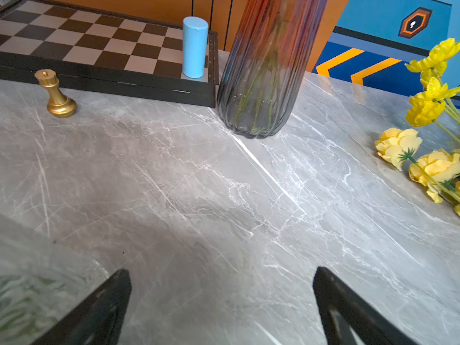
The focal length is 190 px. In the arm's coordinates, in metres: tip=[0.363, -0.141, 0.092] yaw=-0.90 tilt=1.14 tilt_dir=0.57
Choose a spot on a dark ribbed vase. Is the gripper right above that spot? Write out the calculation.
Dark ribbed vase: at (261, 89)
Spot straight below the gripper: (203, 298)
Error right in the picture ≈ 0.046 m
Error up in the picture ≈ 0.180 m
Picture right, in the arm's axes = (cos(yaw), sin(yaw)) = (cos(-0.90), sin(-0.90)) = (0.622, -0.783)
Picture up, in the arm's axes = (-sin(yaw), cos(yaw)) = (0.783, 0.622)
Move = error right × picture right + error up × picture up = 0.046 × (0.622, -0.783) + 0.180 × (0.783, 0.622) = (0.170, 0.076) m
New position = tip + move = (0.363, -0.141) + (0.170, 0.076) = (0.533, -0.065) m
Length of the move = √(0.170² + 0.076²) = 0.186 m
Lined up (within 0.02 m)? 0.186 ≥ 0.02, so no
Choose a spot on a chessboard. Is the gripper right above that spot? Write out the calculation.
Chessboard: at (87, 39)
Spot straight below the gripper: (203, 298)
Error right in the picture ≈ -0.184 m
Error up in the picture ≈ 0.283 m
Picture right, in the arm's axes = (cos(yaw), sin(yaw)) = (cos(-0.90), sin(-0.90)) = (0.622, -0.783)
Picture up, in the arm's axes = (-sin(yaw), cos(yaw)) = (0.783, 0.622)
Move = error right × picture right + error up × picture up = -0.184 × (0.622, -0.783) + 0.283 × (0.783, 0.622) = (0.107, 0.320) m
New position = tip + move = (0.363, -0.141) + (0.107, 0.320) = (0.470, 0.179) m
Length of the move = √(0.107² + 0.320²) = 0.337 m
Lined up (within 0.02 m)? 0.337 ≥ 0.02, so no
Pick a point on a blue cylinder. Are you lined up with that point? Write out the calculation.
Blue cylinder: at (195, 48)
Spot straight below the gripper: (203, 298)
Error right in the picture ≈ -0.033 m
Error up in the picture ≈ 0.235 m
Picture right, in the arm's axes = (cos(yaw), sin(yaw)) = (cos(-0.90), sin(-0.90)) = (0.622, -0.783)
Picture up, in the arm's axes = (-sin(yaw), cos(yaw)) = (0.783, 0.622)
Move = error right × picture right + error up × picture up = -0.033 × (0.622, -0.783) + 0.235 × (0.783, 0.622) = (0.163, 0.172) m
New position = tip + move = (0.363, -0.141) + (0.163, 0.172) = (0.526, 0.031) m
Length of the move = √(0.163² + 0.172²) = 0.237 m
Lined up (within 0.02 m)? 0.237 ≥ 0.02, so no
